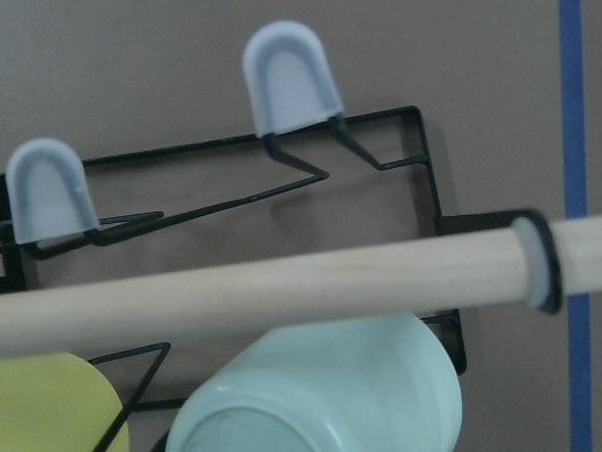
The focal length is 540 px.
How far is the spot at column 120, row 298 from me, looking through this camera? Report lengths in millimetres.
111
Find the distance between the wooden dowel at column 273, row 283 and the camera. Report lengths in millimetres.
107
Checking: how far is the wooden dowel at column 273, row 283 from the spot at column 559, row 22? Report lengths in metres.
0.237
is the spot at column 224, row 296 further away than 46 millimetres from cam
yes
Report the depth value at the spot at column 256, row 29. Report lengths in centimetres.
28.5
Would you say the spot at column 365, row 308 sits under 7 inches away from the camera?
yes
